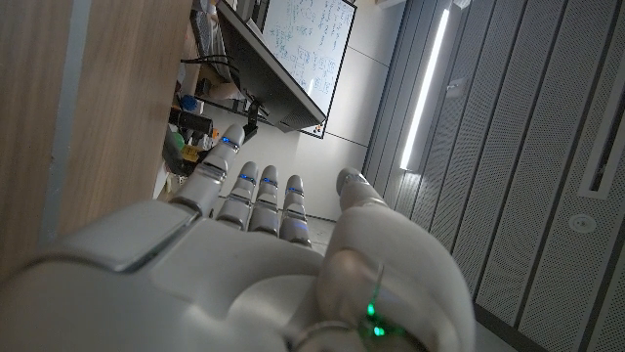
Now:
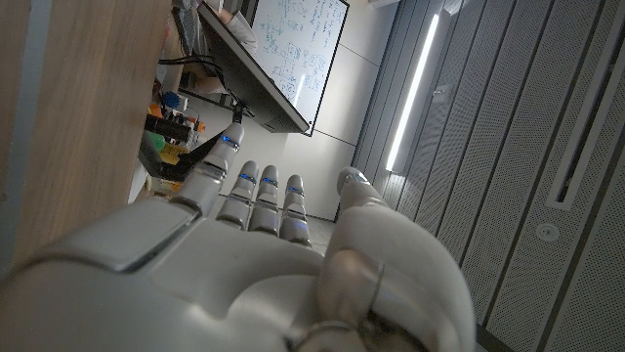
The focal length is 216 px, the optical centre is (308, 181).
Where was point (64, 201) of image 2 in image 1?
[101, 176]
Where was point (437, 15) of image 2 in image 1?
[446, 9]
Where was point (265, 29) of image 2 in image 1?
[274, 36]
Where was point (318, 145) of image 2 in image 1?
[330, 147]
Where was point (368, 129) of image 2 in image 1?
[380, 129]
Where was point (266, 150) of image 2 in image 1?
[277, 152]
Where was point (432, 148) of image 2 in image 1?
[448, 143]
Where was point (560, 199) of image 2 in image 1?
[594, 188]
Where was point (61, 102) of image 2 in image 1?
[100, 73]
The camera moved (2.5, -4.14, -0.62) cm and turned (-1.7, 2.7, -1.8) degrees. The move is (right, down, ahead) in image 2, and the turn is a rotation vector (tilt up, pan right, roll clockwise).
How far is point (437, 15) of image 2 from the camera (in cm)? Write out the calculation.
In image 1: (446, 9)
Lens distortion: small, but non-square pixels can throw off triangulation
Depth by eye ≈ 167.2 cm
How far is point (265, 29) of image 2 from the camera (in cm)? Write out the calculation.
In image 1: (274, 36)
Lens distortion: small, but non-square pixels can throw off triangulation
Depth by eye ≈ 181.7 cm
